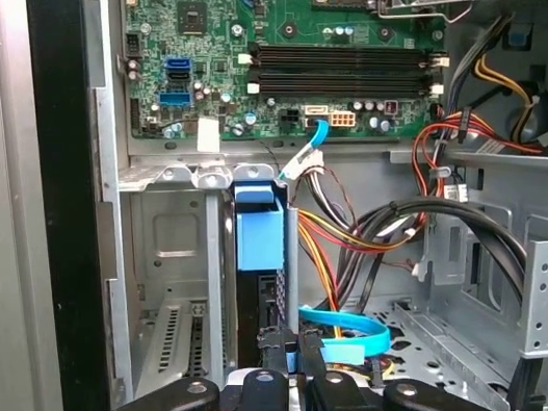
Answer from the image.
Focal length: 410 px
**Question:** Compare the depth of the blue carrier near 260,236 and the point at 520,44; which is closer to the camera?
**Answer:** the blue carrier near 260,236

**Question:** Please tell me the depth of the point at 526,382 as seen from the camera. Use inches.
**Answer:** 9.2 in

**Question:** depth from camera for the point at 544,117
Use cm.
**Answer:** 35.3 cm

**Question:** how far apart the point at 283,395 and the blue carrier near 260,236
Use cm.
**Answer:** 8.7 cm

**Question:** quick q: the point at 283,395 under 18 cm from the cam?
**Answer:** yes

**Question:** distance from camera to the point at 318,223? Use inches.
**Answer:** 11.2 in

